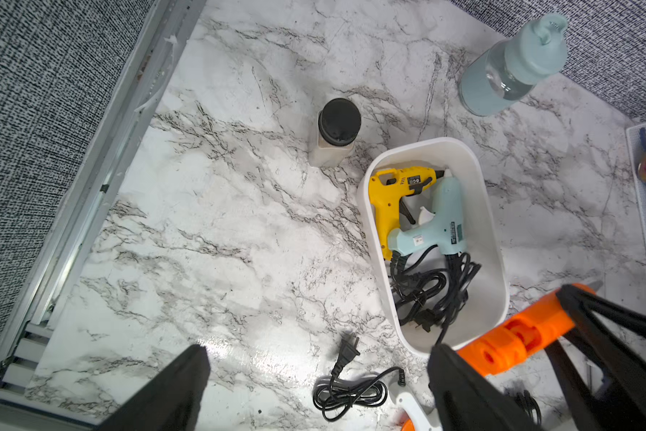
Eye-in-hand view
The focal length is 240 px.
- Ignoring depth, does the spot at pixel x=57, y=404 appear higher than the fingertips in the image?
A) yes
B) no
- B)
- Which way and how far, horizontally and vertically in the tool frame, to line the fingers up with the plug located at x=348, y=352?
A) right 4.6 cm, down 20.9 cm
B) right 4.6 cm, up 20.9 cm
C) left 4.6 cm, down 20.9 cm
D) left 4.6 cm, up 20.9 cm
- A)
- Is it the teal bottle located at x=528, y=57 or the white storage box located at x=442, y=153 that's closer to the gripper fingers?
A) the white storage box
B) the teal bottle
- A)
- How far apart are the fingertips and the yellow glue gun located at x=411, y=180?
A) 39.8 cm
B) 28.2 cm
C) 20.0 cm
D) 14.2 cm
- B)
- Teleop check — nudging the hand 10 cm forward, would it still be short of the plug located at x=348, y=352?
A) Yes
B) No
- A)
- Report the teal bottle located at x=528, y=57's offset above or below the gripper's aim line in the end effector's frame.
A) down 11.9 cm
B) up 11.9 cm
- B)
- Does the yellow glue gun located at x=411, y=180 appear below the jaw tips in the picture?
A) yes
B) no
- B)
